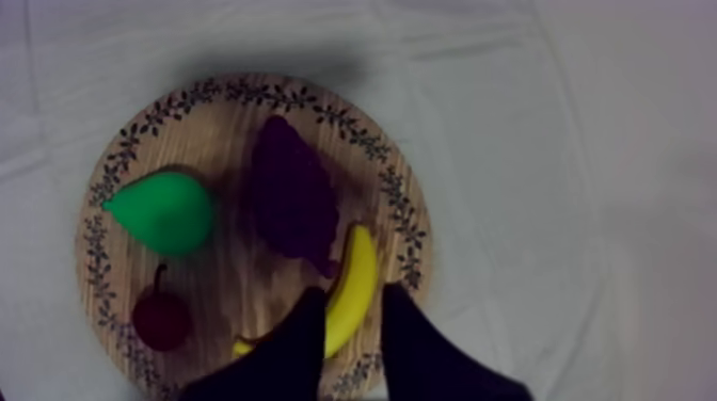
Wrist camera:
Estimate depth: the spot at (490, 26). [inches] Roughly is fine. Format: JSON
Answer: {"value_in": 16}
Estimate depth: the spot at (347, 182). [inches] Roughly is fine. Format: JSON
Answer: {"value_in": 14}
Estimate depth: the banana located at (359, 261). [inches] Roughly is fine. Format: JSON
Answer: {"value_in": 13}
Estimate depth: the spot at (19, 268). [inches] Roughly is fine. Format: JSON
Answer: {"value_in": 10}
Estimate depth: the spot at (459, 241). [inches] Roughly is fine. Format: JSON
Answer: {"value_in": 15}
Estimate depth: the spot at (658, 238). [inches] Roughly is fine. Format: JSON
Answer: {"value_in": 16}
